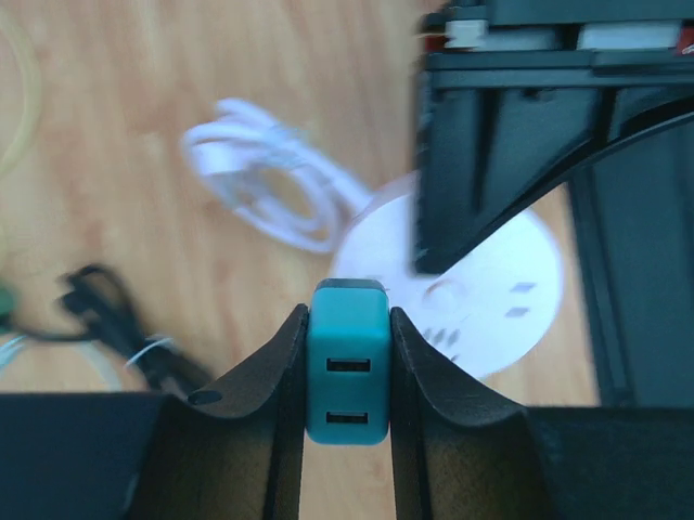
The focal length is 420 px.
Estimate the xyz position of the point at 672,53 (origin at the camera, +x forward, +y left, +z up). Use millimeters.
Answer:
(124, -94, 62)

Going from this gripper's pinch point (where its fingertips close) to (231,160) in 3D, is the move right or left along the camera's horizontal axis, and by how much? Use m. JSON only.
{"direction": "left", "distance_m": 0.056}

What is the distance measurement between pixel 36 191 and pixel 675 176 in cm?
48.2

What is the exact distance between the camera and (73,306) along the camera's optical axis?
312 millimetres

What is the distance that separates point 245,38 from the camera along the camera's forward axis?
310mm

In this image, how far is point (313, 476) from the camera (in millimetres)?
343

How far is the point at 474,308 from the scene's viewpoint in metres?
0.19

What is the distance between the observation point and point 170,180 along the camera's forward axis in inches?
12.95

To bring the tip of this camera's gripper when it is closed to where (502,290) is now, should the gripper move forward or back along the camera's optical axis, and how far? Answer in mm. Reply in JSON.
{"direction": "forward", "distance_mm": 32}

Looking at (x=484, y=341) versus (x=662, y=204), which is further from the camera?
(x=662, y=204)

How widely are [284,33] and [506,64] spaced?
9.24 inches

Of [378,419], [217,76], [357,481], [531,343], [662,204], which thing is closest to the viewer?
[378,419]

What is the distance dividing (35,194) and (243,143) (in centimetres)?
26.3

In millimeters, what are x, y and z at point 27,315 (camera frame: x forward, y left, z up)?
(356, 278, -45)

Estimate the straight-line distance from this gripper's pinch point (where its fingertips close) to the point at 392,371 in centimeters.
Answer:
4.0

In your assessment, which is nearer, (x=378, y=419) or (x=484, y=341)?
(x=378, y=419)

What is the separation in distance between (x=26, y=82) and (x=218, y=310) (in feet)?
0.78

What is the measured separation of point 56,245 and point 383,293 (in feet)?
1.10

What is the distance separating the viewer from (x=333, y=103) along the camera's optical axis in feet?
1.01

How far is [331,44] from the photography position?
0.30 metres

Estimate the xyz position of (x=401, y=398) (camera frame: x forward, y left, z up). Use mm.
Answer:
(92, -10, -30)

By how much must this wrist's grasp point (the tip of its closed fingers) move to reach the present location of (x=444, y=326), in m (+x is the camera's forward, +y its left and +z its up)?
(0.044, -0.042, -0.008)

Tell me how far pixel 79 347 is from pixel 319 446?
218 millimetres

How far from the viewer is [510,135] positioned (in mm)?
144

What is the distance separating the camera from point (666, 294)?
0.963ft

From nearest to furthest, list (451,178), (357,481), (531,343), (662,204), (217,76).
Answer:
(451,178)
(531,343)
(662,204)
(217,76)
(357,481)
